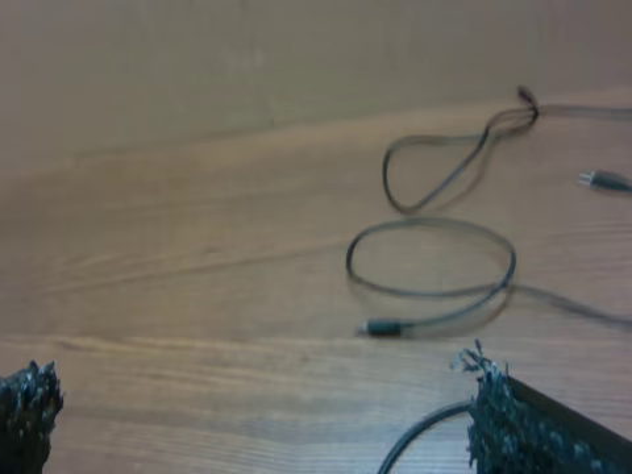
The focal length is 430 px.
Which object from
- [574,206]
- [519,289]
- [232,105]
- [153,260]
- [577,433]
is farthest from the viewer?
[232,105]

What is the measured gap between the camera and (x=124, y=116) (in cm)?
66.9

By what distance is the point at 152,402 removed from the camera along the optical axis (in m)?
0.365

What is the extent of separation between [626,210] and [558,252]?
84 millimetres

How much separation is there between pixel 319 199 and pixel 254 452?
0.294 meters

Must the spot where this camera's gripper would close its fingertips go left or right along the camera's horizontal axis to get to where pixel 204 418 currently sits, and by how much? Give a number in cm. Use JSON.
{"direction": "left", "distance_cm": 8.2}

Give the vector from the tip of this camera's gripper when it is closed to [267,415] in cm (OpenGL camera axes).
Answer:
(-2.9, -10.9, -24.8)

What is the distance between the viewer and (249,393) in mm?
358

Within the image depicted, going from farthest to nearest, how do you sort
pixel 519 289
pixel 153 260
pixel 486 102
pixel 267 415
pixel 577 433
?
1. pixel 486 102
2. pixel 153 260
3. pixel 519 289
4. pixel 267 415
5. pixel 577 433

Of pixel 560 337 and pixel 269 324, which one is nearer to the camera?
pixel 560 337

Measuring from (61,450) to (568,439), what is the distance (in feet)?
1.332

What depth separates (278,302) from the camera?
0.422 meters

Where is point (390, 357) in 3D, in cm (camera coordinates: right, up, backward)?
(6.0, -10.0, -36.2)

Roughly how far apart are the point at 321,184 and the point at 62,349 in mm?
350

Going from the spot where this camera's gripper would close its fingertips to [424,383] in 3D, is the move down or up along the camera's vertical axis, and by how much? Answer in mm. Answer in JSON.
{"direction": "down", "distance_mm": 80}

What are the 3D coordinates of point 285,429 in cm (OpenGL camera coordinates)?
(-2.5, -15.1, -33.2)

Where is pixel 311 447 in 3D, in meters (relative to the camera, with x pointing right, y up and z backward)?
(-0.004, -0.157, -0.320)

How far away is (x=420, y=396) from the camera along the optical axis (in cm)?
33.5

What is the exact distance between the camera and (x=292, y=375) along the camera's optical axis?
0.363 meters

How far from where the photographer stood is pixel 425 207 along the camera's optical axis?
0.481 metres

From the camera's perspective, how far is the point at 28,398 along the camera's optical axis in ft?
0.254

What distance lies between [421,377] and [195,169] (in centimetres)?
43.7

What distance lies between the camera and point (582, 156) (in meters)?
0.496

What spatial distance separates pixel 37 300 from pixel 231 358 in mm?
277

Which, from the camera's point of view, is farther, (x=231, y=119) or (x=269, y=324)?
(x=231, y=119)

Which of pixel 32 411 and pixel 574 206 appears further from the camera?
pixel 574 206

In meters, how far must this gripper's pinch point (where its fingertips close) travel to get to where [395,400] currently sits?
0.268
